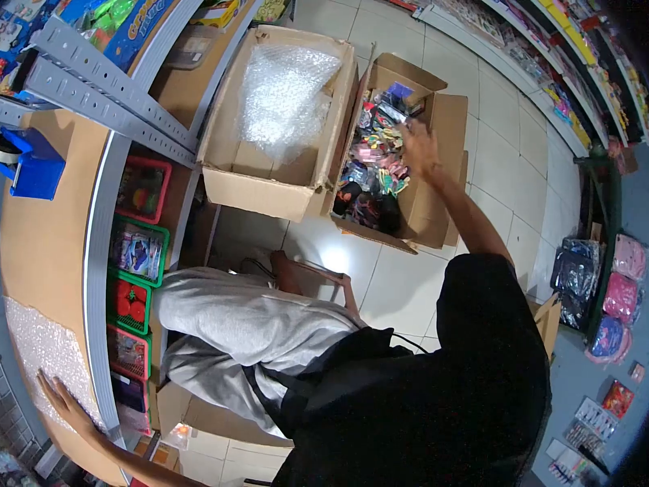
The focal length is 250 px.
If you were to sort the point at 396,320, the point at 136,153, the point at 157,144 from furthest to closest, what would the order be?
the point at 396,320
the point at 136,153
the point at 157,144

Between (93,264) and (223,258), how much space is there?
687 millimetres

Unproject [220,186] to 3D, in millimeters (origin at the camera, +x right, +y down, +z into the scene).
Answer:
(-188, -106, 421)

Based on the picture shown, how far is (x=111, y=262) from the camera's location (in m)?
0.42

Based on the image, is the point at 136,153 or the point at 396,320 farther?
the point at 396,320

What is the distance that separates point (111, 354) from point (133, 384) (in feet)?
0.35

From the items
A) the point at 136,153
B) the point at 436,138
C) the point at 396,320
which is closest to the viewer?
the point at 136,153

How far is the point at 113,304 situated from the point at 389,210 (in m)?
0.71

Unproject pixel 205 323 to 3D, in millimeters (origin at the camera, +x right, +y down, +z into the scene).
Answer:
(-223, 152, 416)

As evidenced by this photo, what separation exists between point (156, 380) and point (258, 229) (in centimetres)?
63.6

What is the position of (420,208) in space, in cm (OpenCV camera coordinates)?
(21.6, -7.8, 52.5)

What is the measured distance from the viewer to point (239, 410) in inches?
18.03

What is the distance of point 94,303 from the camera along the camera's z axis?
0.711ft

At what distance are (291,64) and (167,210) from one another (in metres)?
0.41

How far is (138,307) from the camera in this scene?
46.4cm

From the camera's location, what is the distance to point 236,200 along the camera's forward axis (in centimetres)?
45.2

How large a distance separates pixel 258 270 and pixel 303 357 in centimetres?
57.0

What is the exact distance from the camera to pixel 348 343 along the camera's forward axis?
40.0 cm

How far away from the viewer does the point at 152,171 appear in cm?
41.2

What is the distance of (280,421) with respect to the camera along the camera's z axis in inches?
15.71

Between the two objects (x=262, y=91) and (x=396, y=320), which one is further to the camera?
(x=396, y=320)

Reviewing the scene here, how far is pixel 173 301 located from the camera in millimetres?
412

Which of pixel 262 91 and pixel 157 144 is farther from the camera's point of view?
pixel 262 91
